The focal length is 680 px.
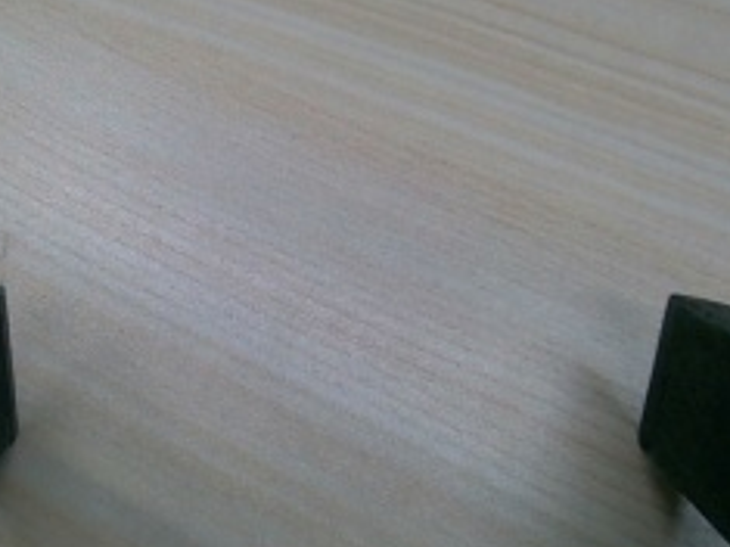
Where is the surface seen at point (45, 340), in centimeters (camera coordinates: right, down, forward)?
(-5.0, 1.0, 9.9)

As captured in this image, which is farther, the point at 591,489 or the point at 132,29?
the point at 132,29

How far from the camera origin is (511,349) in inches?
4.31

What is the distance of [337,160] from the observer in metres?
0.121

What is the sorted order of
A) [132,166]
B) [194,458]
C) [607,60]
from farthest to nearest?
1. [607,60]
2. [132,166]
3. [194,458]

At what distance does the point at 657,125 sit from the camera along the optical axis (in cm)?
13.3

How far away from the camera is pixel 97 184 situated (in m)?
0.112

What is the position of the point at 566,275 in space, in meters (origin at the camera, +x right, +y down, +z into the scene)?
(0.032, 0.000, 0.117)

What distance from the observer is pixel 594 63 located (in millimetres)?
139

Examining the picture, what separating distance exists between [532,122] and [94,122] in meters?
0.081

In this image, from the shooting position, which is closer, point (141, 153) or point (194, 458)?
point (194, 458)

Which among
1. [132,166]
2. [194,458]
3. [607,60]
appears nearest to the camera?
[194,458]

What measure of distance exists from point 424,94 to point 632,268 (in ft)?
0.156

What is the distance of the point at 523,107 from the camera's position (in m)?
0.132

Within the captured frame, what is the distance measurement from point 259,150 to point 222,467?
5.6cm

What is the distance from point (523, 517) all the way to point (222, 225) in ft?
0.209

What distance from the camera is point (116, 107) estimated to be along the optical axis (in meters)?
0.120

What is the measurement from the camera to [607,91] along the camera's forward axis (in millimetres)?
136

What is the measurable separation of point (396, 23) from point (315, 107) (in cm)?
2.8

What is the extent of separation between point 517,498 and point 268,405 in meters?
0.037

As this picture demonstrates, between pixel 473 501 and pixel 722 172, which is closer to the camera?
pixel 473 501

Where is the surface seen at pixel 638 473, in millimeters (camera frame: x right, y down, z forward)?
(38, 29, 104)

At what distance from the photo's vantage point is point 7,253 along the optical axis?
104mm
